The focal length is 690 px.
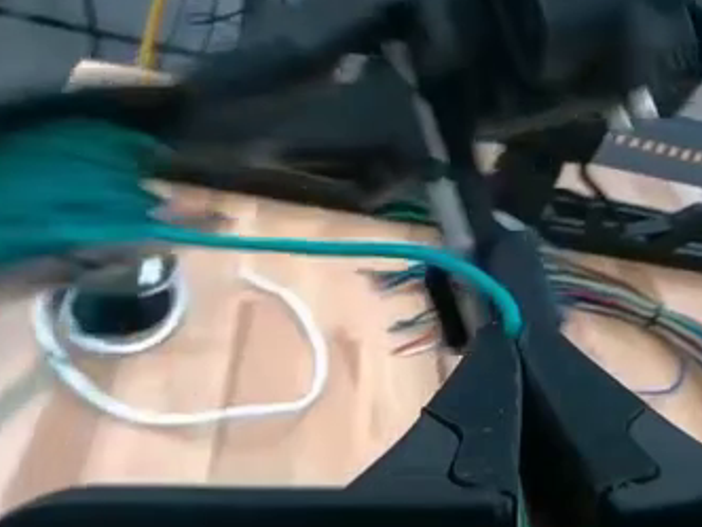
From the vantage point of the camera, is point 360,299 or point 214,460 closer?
point 214,460

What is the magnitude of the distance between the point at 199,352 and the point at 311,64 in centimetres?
26.9

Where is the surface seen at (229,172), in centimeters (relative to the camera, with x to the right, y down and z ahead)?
(-9.3, -7.2, 55.4)

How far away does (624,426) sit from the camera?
67mm

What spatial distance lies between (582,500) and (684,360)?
0.503 meters

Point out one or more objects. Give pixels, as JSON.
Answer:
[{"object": "teal cord", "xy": [495, 297]}, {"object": "white cord", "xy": [223, 415]}]

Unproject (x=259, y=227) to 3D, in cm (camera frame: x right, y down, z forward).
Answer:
(-6.7, -2.8, 53.1)

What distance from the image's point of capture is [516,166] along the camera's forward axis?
0.559 meters

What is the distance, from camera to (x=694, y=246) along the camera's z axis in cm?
61.1

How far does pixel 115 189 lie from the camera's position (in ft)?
0.555

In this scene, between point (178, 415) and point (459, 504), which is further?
point (178, 415)

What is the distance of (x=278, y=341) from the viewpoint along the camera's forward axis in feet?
1.451

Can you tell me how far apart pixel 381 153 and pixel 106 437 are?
248 mm

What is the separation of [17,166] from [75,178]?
0.47 inches

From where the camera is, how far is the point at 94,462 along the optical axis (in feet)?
1.167

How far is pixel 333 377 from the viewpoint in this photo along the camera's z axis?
0.428 meters

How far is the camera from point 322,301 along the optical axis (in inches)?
18.92

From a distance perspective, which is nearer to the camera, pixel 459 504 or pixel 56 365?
pixel 459 504
